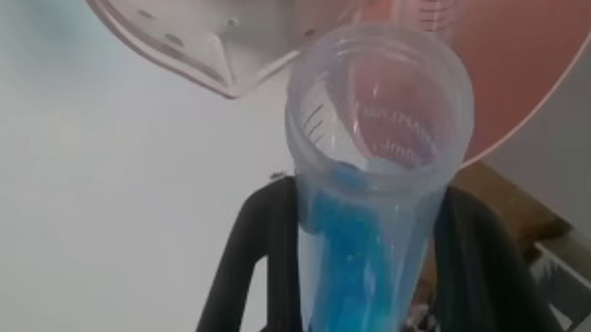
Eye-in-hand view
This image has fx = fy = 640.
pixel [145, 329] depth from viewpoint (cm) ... 33.4
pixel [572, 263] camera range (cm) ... 231.1
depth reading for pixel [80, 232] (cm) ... 27.4
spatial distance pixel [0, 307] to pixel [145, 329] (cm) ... 8.2
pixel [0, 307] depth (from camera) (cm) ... 27.0
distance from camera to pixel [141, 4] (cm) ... 23.7
